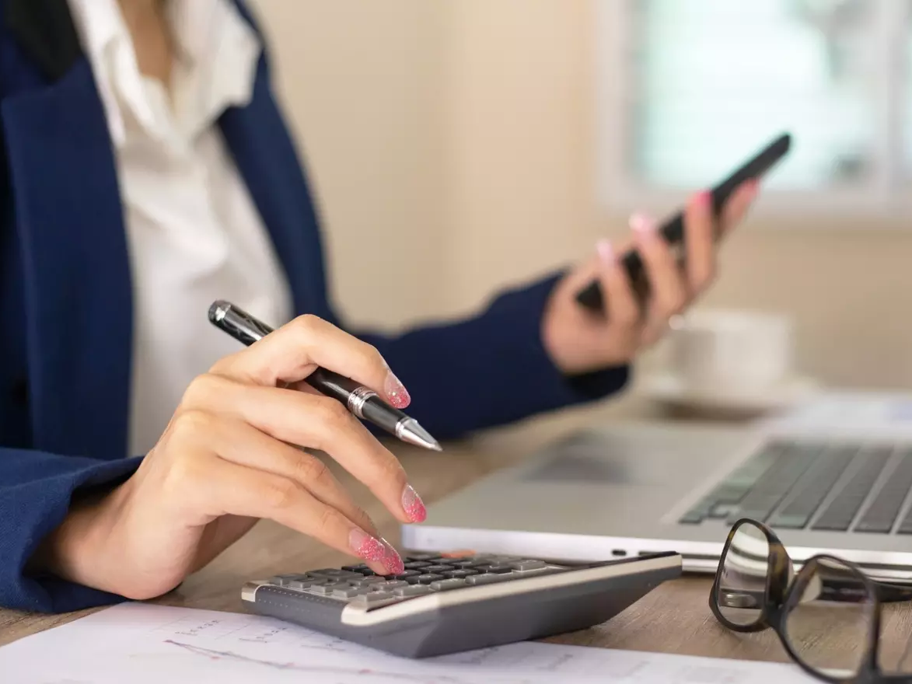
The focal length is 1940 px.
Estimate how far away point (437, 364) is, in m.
1.214
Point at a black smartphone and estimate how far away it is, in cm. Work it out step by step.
Pixel: (678, 221)
Edges: (586, 308), (790, 136)
Size in the image = √((790 − 586)² + (308 − 136)²) = 267 px
Actual size ≈ 15.7 cm
Depth = focal length × actual size ÷ size in the image = 1940 × 15.7 ÷ 267 = 114.1 cm
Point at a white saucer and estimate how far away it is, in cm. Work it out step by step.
Pixel: (729, 393)
Edges: (642, 391), (812, 395)
Size in the image = √((812 − 642)² + (395 − 391)²) = 170 px
Actual size ≈ 12.1 cm
Depth = focal length × actual size ÷ size in the image = 1940 × 12.1 ÷ 170 = 138.1 cm
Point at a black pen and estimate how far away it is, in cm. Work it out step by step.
Pixel: (329, 381)
Edges: (209, 306), (441, 448)
Size in the image = √((441 − 209)² + (448 − 306)²) = 272 px
Actual size ≈ 11.4 cm
Depth = focal length × actual size ÷ size in the image = 1940 × 11.4 ÷ 272 = 81.3 cm
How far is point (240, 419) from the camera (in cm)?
79.7
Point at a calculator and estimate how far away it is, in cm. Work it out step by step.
Pixel: (459, 600)
Edges: (250, 608), (679, 570)
Size in the image = √((679 − 250)² + (608 − 570)²) = 431 px
Actual size ≈ 16.9 cm
Depth = focal length × actual size ÷ size in the image = 1940 × 16.9 ÷ 431 = 76.1 cm
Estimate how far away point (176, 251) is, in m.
1.125
